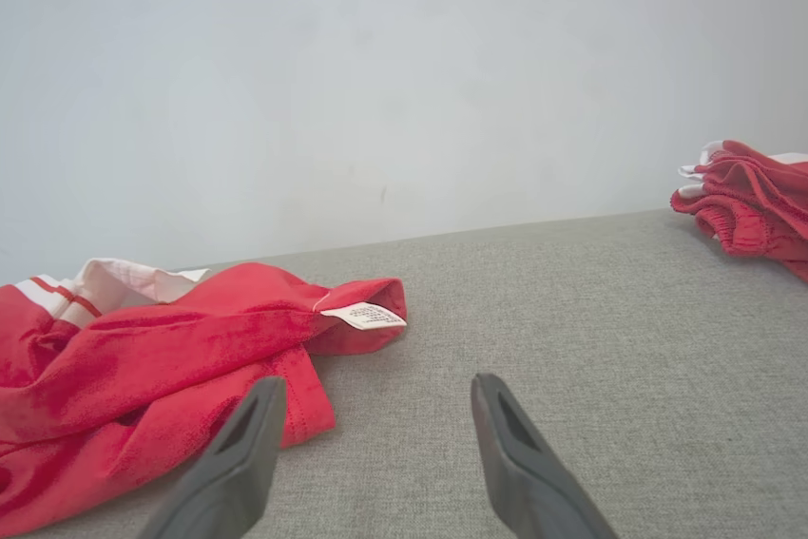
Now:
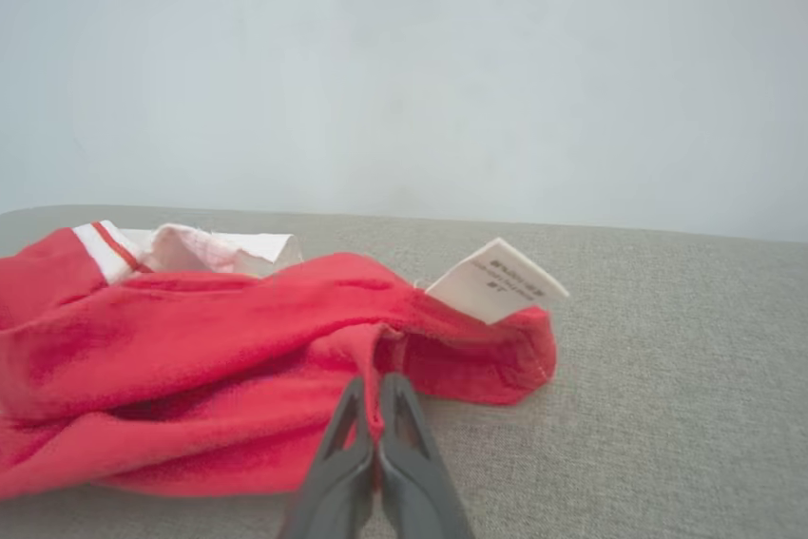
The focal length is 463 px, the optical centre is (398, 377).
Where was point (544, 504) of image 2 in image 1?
[442, 427]
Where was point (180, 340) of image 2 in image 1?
[127, 356]
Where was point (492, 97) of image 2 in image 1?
[371, 139]
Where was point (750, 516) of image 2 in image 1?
[592, 401]
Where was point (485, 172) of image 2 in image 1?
[379, 203]
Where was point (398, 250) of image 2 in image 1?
[309, 274]
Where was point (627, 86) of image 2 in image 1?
[479, 113]
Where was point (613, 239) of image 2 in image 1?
[486, 235]
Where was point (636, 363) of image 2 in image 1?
[505, 319]
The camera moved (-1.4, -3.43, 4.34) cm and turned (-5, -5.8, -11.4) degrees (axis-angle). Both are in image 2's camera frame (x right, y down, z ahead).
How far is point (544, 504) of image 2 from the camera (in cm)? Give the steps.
Same point in image 1: (442, 427)
Lens distortion: small
With the camera's turn undone = (442, 427) rotated by (5, 5.8, 11.4) degrees = (482, 399)
Disparity in y = 399 - 504 = -105 px
Pixels from centre = 399 - 377 = 22 px
Depth = (focal length × move down - pixels from centre × move ahead) / disparity = (463 × (-3.43) - 22 × 4.34) / (-105) = (-1588.09 - 95.48) / (-105) = -1683.57 / (-105) = 16.0 cm
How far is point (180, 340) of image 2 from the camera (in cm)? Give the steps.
Same point in image 1: (127, 356)
Lens distortion: small
With the camera's turn undone = (127, 356) rotated by (5, 5.8, 11.4) degrees = (196, 271)
Disparity in y = 271 - 340 = -69 px
Pixels from centre = 271 - 377 = -106 px
Depth = (focal length × move down - pixels from centre × move ahead) / disparity = (463 × (-3.43) - (-106) × 4.34) / (-69) = (-1588.09 - (-460.04)) / (-69) = -1128.05 / (-69) = 16.3 cm
